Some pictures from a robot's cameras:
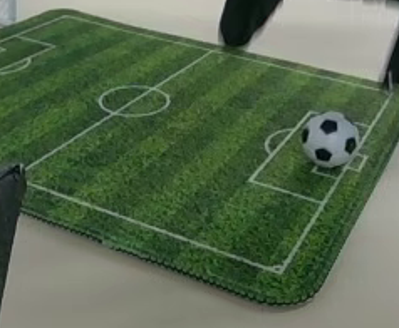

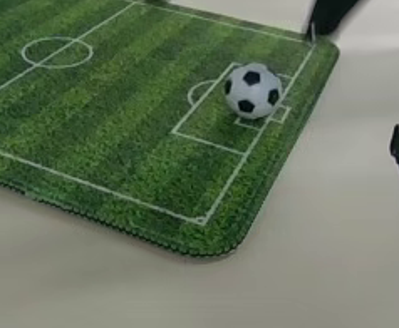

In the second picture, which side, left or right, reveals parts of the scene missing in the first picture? right
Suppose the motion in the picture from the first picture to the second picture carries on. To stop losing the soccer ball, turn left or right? left
